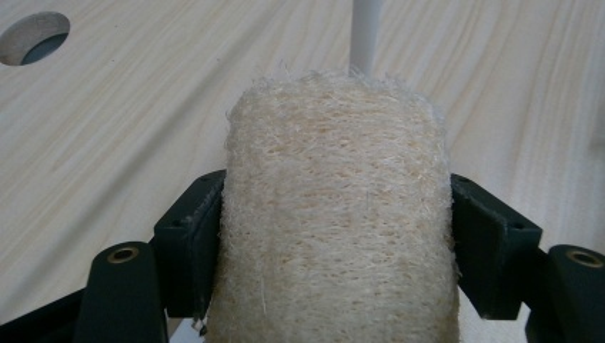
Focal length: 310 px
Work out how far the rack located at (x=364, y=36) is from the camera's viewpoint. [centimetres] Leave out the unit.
9.1
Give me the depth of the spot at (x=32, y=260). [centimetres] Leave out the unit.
14.2
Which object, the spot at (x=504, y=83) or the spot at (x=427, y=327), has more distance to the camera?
spot at (x=504, y=83)
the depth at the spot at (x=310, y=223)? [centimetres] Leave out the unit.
6.7
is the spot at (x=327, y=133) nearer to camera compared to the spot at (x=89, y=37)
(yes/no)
Yes.
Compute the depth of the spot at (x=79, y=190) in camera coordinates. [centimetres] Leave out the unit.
15.6
